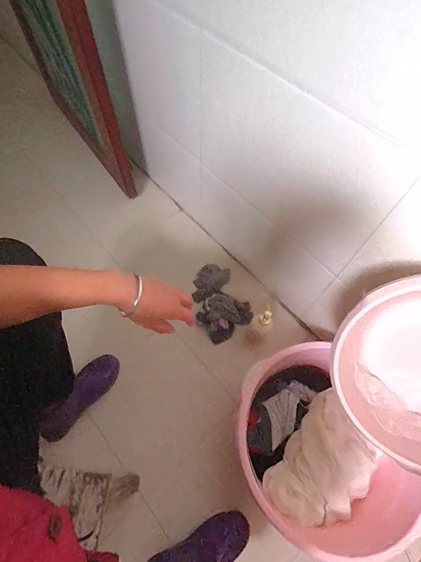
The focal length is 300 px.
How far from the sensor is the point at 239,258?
972 millimetres

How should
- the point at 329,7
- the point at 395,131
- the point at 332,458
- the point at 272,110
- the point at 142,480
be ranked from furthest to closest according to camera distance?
the point at 142,480 > the point at 332,458 > the point at 272,110 > the point at 395,131 > the point at 329,7

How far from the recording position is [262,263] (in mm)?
923

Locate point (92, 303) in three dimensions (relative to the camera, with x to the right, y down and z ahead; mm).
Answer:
(-154, 29, 392)

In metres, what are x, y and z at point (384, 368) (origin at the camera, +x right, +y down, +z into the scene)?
(0.294, 0.148, 0.511)

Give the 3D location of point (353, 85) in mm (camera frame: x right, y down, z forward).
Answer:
(195, -266, 413)

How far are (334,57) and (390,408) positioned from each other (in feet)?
1.704

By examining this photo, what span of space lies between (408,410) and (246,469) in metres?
0.325

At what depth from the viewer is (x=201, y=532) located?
658 millimetres

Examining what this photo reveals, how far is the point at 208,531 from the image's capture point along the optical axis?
2.161 feet

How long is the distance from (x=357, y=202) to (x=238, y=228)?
1.388 ft

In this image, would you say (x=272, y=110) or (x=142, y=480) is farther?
(x=142, y=480)

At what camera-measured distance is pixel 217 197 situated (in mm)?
891

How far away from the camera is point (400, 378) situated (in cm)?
50.0

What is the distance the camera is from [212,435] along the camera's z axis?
2.485 feet

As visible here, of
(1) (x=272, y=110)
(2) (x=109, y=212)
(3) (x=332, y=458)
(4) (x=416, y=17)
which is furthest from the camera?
(2) (x=109, y=212)

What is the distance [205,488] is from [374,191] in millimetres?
719

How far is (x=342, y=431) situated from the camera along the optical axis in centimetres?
63.5

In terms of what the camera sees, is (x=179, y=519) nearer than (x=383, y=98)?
No

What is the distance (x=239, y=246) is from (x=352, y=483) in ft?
2.150

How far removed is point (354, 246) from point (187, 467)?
0.629 m

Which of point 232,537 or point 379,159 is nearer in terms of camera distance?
point 379,159

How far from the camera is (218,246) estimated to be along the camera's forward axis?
100.8 centimetres
